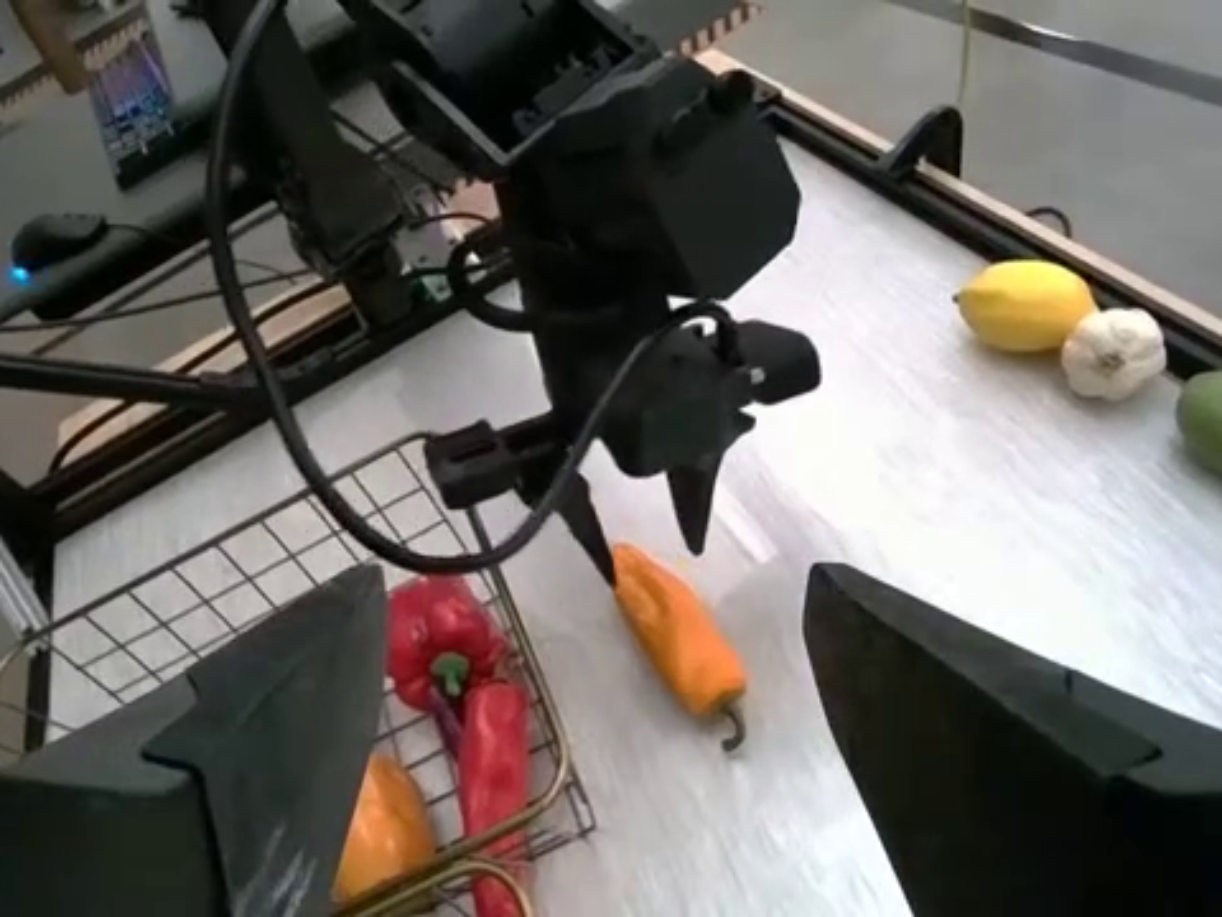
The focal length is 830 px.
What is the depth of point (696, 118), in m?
0.27
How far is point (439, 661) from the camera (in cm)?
45.1
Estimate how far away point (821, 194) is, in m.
0.67
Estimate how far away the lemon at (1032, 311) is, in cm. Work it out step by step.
True size ≈ 5.8 cm
Edges: (990, 269), (1062, 341)
Apparent size = √((1062 - 990)² + (341 - 269)²) = 102 px
Depth = focal length · true size / apparent size = 830 · 5.8 / 102 = 47.2 cm
